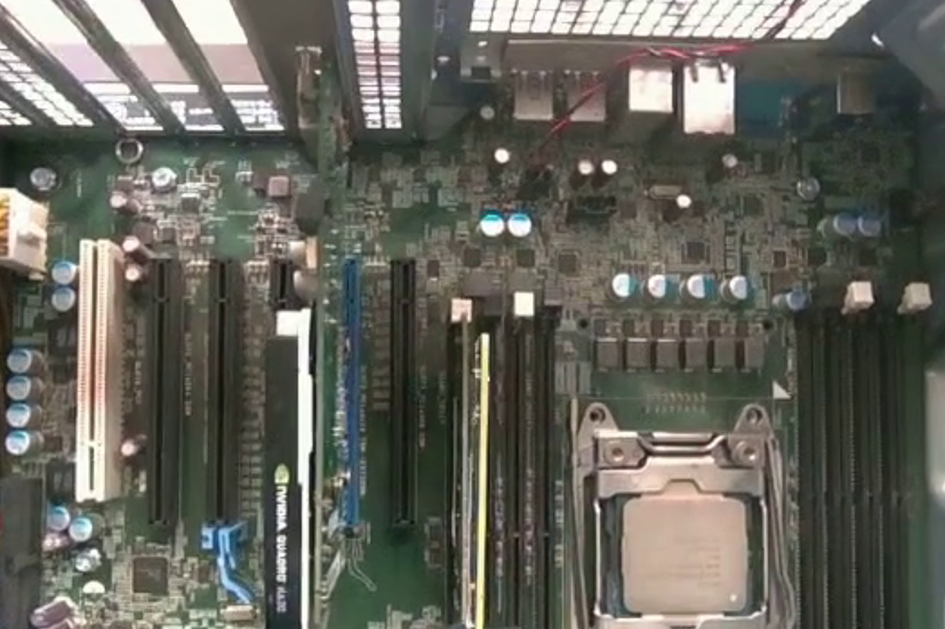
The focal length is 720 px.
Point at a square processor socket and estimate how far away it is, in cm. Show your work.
Pixel: (682, 544)
Edges: (622, 554), (748, 554)
Apparent span = 748 - 622 = 126 px
Physical span ≈ 4.4 cm
Distance from the camera = focal length · physical span / apparent span = 720 · 4.4 / 126 = 25.1 cm
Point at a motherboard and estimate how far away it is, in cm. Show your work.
Pixel: (356, 400)
Edges: (15, 457), (917, 443)
Apparent span = √((917 - 15)² + (457 - 443)²) = 902 px
Physical span ≈ 31.2 cm
Distance from the camera = focal length · physical span / apparent span = 720 · 31.2 / 902 = 24.9 cm
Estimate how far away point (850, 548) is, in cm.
24.9
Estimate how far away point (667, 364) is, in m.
0.246
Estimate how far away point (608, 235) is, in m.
0.252
